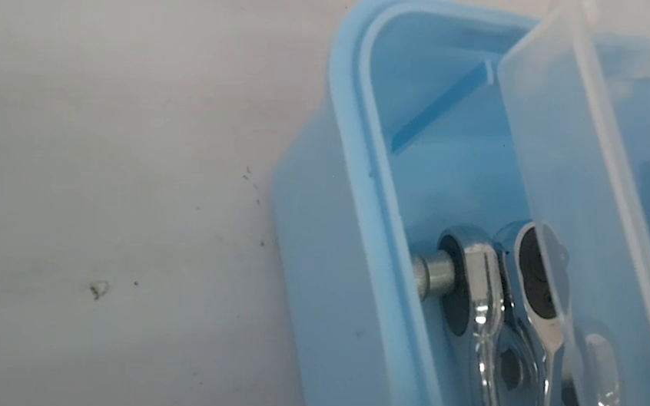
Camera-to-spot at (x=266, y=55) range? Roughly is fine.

Roughly 0.18 m from the viewpoint.

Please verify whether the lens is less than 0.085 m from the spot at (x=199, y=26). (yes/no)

no

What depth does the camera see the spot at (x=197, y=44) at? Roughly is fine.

Maybe 0.18 m.

